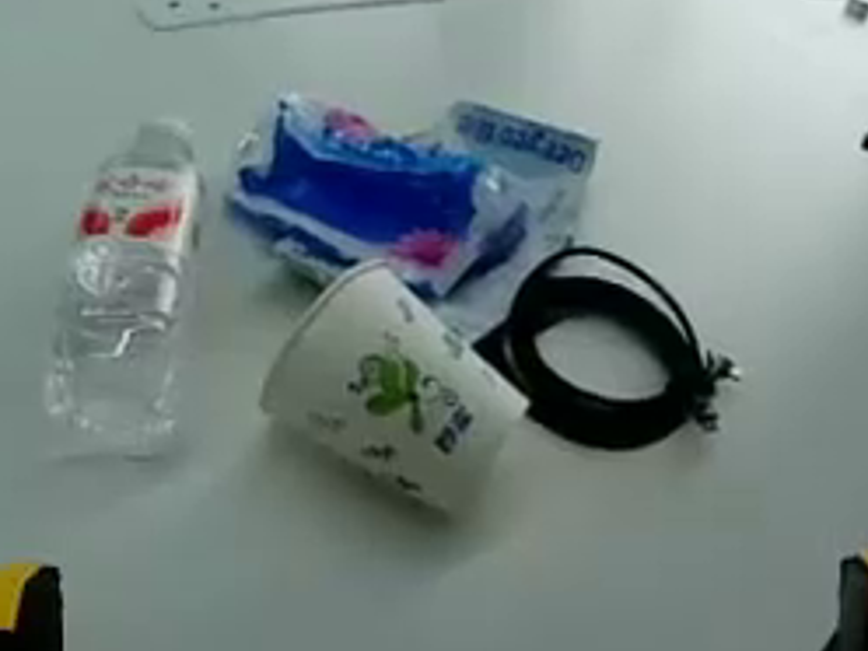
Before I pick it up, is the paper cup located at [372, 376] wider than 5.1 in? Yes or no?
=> no
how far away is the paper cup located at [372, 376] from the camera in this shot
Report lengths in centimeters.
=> From the viewpoint of this photo, the paper cup located at [372, 376] is 24.7 cm away.
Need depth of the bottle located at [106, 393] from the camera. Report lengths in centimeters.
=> From where the picture was taken, the bottle located at [106, 393] is about 24.0 cm away.
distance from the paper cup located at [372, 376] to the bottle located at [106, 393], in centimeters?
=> distance from the paper cup located at [372, 376] to the bottle located at [106, 393] is roughly 9.7 cm
